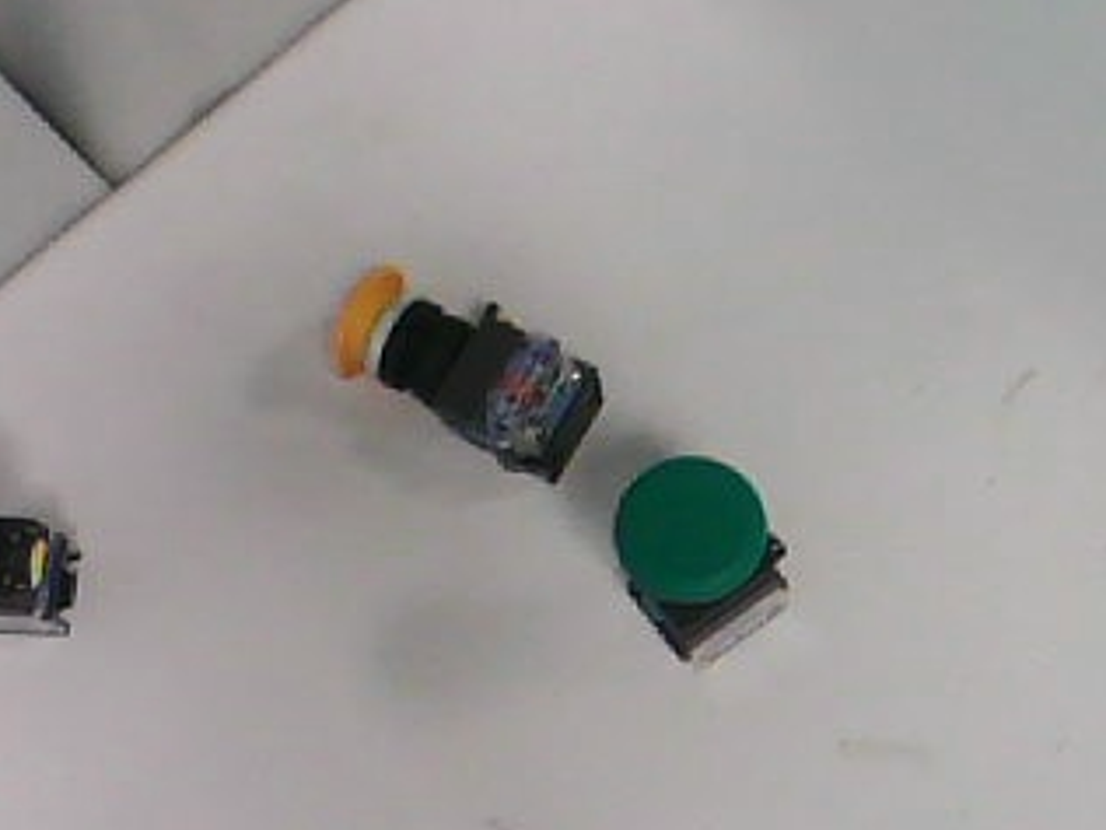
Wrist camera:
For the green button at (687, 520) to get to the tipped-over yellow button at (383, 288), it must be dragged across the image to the left.
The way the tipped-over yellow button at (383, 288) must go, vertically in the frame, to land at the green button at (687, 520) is down.
